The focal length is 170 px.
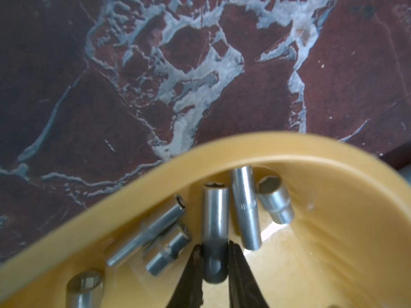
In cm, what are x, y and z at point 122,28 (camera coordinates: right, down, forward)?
(-4.4, -6.2, 9.4)

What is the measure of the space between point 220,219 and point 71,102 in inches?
3.83

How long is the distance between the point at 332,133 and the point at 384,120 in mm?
36

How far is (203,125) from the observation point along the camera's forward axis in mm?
100

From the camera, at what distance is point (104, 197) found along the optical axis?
0.335 ft

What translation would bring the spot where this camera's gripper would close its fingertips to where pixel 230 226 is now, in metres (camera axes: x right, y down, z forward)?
(0.009, -0.011, 0.005)

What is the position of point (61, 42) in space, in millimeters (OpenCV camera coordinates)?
(-74, -54, 94)

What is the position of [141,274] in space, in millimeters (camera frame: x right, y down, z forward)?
(-37, 65, 103)

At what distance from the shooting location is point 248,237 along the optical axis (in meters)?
0.092

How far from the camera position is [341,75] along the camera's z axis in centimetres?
10.0

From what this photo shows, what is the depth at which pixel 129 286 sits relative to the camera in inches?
4.06

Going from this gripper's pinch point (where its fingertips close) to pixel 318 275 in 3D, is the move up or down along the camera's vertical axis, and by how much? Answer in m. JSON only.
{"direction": "down", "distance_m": 0.022}

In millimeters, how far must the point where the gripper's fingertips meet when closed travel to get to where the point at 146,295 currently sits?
50

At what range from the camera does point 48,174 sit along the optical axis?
0.327ft

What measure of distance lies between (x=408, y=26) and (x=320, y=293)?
167 mm

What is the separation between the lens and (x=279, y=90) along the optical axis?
0.327 feet

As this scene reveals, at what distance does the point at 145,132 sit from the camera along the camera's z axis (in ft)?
0.326

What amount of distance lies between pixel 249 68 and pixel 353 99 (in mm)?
68

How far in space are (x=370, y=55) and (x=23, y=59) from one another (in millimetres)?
194

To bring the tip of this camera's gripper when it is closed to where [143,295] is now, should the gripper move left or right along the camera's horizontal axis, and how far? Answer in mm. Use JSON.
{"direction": "left", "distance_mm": 42}

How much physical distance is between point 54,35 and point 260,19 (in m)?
0.109

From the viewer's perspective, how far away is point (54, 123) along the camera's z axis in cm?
9.8
